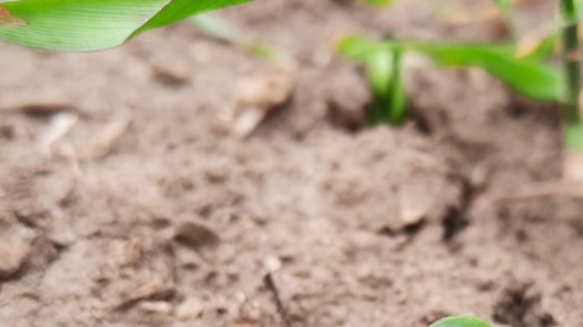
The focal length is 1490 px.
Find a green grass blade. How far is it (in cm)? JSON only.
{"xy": [474, 55], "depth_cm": 24.7}
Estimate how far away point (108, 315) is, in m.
0.21
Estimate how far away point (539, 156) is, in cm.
25.6
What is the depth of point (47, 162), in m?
0.23
